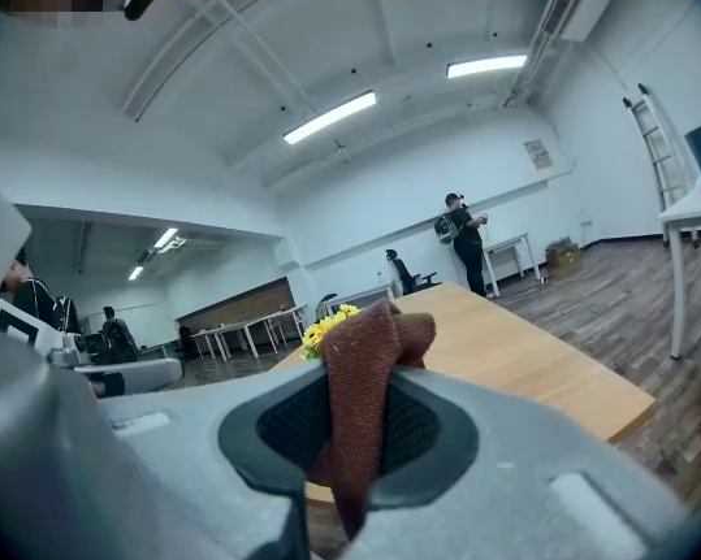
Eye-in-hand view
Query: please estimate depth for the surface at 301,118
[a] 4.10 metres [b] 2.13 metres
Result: b
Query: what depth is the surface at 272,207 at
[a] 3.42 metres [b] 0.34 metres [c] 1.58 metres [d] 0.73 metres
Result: a
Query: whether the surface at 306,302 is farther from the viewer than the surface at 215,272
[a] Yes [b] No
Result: b
